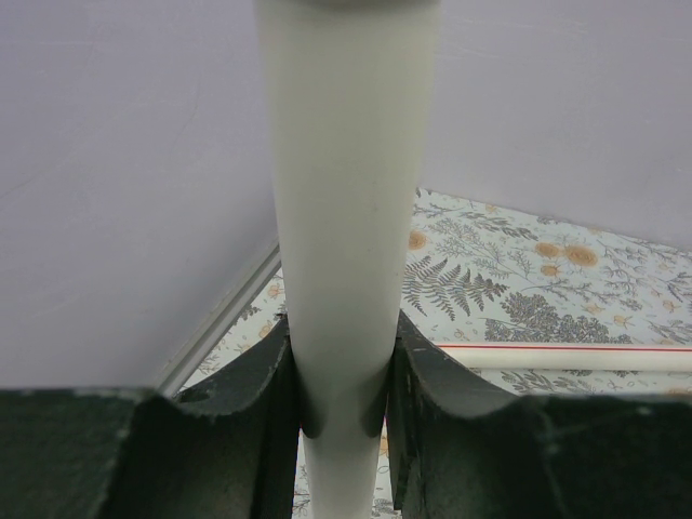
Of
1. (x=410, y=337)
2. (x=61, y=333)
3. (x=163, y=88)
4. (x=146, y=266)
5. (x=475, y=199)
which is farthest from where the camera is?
(x=475, y=199)

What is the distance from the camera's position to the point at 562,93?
49.3cm

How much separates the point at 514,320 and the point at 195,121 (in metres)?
0.389

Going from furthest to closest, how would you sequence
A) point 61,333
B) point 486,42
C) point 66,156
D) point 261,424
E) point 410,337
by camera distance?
point 486,42 > point 61,333 > point 66,156 > point 410,337 > point 261,424

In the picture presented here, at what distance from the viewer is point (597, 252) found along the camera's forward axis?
21.12 inches

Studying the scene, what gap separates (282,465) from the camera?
10.6cm

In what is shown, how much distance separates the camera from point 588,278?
503mm

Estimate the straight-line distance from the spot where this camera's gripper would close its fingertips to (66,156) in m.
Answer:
0.276

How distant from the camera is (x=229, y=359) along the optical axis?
0.421 meters

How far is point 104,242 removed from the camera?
1.166ft

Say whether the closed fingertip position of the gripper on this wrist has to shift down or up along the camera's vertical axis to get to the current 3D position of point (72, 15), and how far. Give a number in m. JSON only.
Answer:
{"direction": "up", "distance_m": 0.185}

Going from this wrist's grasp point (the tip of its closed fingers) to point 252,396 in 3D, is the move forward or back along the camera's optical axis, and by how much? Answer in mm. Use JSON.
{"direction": "back", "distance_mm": 74}

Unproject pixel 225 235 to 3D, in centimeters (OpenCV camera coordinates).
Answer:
(-15.4, -3.1, 51.5)

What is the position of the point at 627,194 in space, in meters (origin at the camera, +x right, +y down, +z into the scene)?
(0.350, -0.085, 0.534)

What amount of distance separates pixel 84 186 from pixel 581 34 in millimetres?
504

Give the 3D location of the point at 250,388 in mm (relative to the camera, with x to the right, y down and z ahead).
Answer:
(-19, 24, 79)

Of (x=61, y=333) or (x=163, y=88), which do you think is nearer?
(x=61, y=333)

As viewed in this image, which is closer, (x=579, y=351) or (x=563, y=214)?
(x=579, y=351)

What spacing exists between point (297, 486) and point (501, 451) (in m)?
0.329

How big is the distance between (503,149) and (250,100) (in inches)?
13.00

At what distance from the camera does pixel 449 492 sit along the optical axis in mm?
68

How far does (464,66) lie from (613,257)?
0.303m

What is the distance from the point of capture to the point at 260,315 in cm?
46.3

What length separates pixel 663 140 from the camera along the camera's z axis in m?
0.481

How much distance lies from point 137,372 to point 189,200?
0.184 metres

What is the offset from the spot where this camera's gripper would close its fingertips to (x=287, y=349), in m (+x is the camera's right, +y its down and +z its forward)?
(-0.015, 0.003, -0.040)

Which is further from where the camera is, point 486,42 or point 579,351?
point 486,42
